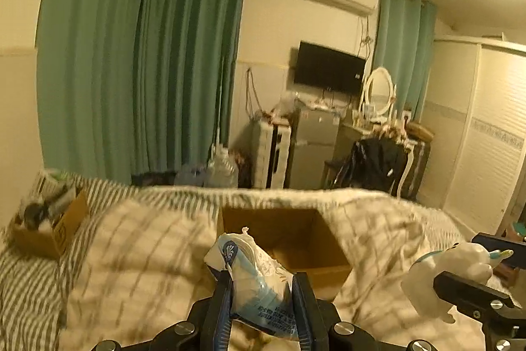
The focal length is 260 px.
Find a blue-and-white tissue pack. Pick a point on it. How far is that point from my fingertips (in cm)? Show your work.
Where the fingertips would meet: at (261, 281), depth ~ 13.1 cm
Blue-and-white tissue pack: at (251, 275), depth ~ 10.3 cm
Forward = object depth - fingertip depth = 10.3 - 13.1 = -2.8 cm
Right of the fingertips ~ -0.4 cm
Down from the fingertips ~ -1.0 cm
Straight-line distance = sqrt(forward**2 + right**2 + down**2) = sqrt((-2.8)**2 + (-0.4)**2 + (-1.0)**2) = 3.0 cm
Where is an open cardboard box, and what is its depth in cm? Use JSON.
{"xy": [306, 257], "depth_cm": 57.8}
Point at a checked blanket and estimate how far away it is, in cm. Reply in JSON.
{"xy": [136, 262], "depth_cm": 42.2}
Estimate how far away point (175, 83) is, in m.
2.112
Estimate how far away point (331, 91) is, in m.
2.372
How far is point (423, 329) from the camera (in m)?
0.310
